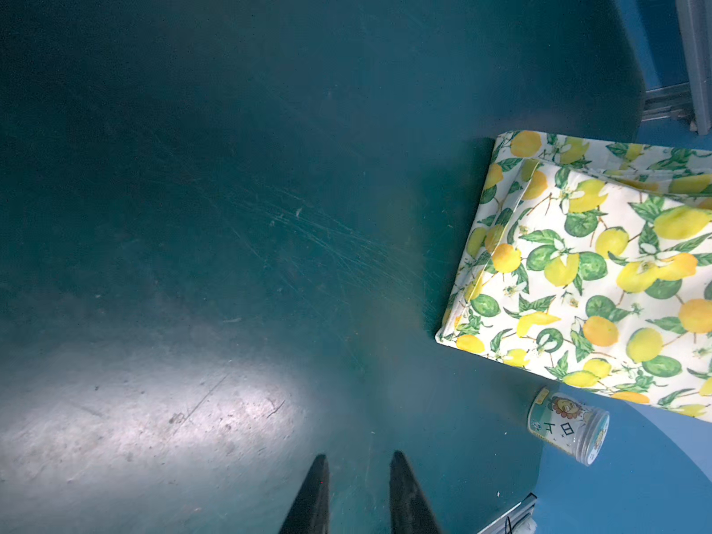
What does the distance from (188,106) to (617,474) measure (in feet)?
2.553

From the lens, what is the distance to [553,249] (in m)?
0.224

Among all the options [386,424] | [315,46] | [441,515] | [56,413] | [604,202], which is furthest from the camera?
[441,515]

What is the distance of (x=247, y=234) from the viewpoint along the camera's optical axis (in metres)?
0.168

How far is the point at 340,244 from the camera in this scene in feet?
0.672

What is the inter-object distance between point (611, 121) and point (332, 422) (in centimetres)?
53.6

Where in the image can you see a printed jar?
[568, 427]

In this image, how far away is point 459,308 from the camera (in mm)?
265

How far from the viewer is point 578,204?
0.696ft

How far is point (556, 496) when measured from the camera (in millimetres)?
571

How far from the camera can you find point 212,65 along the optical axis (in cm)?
14.5

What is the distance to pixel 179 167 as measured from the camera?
14.5 cm

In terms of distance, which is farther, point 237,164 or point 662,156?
point 662,156

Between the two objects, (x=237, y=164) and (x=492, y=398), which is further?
(x=492, y=398)

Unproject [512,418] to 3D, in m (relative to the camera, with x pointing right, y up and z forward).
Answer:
(0.235, -0.213, 0.437)

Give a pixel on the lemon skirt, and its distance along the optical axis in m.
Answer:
(622, 277), 0.210 m

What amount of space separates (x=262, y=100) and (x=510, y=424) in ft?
1.642

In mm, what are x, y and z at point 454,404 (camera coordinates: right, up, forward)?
(112, -146, 332)

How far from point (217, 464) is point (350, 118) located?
0.219m
